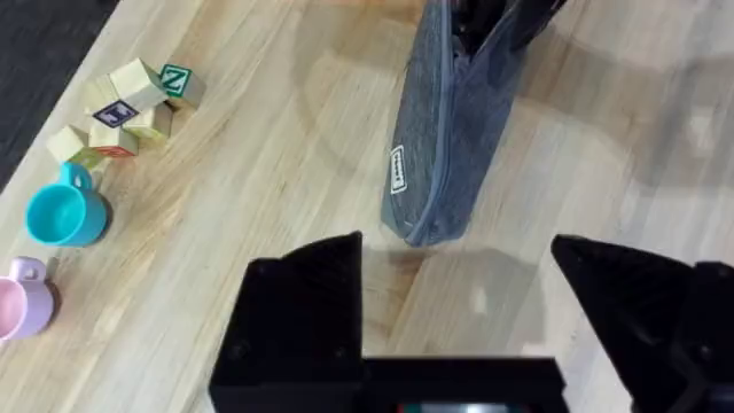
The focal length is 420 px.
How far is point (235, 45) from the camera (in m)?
0.43
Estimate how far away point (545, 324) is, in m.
0.35
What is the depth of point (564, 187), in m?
0.37
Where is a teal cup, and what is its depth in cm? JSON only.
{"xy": [67, 211], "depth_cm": 39.2}
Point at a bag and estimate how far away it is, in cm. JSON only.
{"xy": [475, 34], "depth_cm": 31.5}
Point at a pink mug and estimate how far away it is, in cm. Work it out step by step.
Pixel: (26, 298)
Opposite edges: (26, 257), (26, 335)
Apparent size = 335 - 257 = 78 px
Physical size ≈ 6.6 cm
Depth = focal length * physical size / apparent size = 420 * 6.6 / 78 = 35.5 cm
